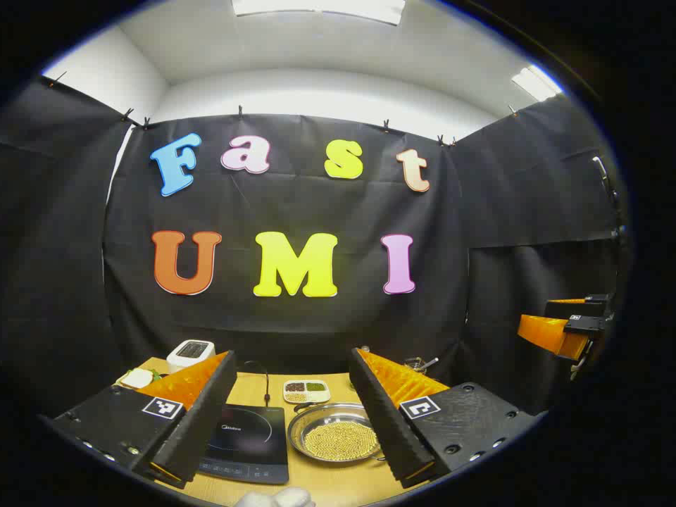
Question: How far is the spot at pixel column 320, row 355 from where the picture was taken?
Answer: 0.866 metres

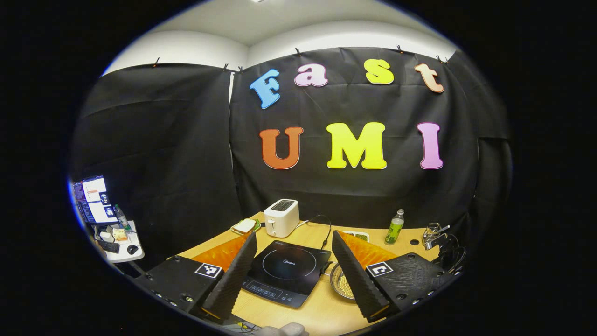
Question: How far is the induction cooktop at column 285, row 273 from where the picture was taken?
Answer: 0.376 metres

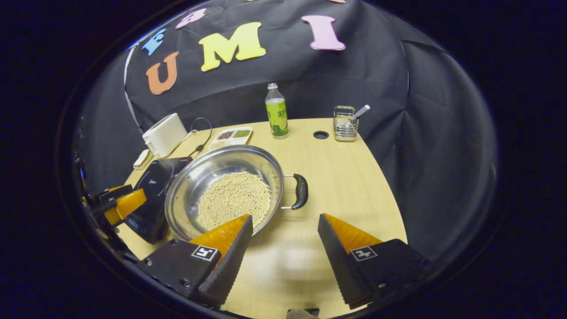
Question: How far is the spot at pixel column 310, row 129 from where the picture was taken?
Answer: 0.527 metres

